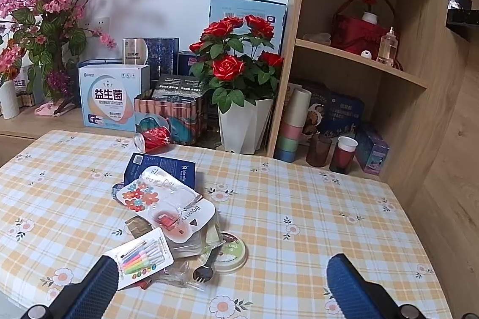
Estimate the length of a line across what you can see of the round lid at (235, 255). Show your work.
Actual size ≈ 4.9 cm
Edges: (218, 251), (246, 258)
Size in pixels = sqrt((246 - 218)^2 + (258 - 251)^2) = 29 px
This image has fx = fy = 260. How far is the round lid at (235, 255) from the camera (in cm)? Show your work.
Distance = focal length * actual size / size in pixels = 260 * 4.9 / 29 = 43.9 cm
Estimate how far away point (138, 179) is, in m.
0.487
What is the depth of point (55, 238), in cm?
41.6
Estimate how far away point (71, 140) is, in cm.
73.8
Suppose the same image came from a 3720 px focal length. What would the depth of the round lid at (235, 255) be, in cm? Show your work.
Distance = focal length * actual size / size in pixels = 3720 * 4.9 / 29 = 628.6 cm
